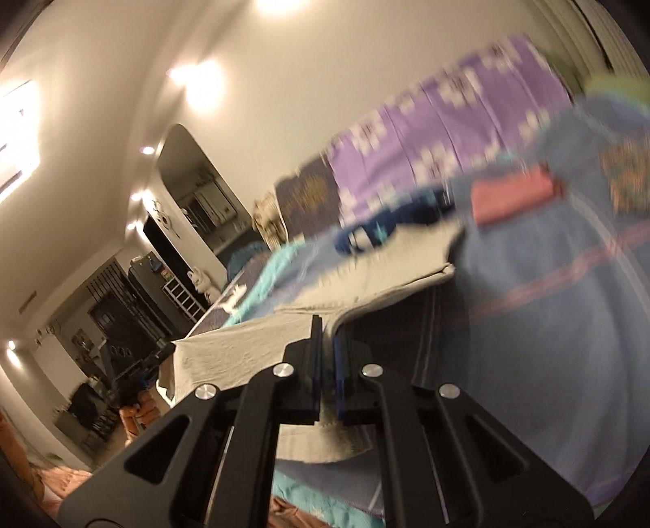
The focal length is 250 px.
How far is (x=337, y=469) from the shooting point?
0.656 feet

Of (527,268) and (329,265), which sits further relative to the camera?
(329,265)

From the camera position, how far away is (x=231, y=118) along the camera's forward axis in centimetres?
178.4

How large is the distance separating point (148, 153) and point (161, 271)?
2.440 metres

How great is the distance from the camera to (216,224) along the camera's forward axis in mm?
4316

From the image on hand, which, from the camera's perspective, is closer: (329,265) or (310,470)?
(310,470)

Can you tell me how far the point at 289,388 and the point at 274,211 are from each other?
5.777 feet

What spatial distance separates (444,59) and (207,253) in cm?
345.6

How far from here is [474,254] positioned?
0.369m

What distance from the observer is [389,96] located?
117.8 cm

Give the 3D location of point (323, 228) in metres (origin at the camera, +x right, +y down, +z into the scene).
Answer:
(-0.014, -0.184, 1.557)

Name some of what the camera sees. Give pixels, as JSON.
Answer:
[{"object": "bedsheet", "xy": [548, 325]}, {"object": "white garment", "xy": [386, 264]}]

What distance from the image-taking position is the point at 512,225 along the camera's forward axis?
342 millimetres

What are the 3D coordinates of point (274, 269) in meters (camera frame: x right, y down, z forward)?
(-0.240, 0.054, 1.150)

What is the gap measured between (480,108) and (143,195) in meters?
4.562

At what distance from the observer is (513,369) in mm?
183

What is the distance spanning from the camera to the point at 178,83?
1805 mm

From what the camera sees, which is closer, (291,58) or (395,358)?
(395,358)
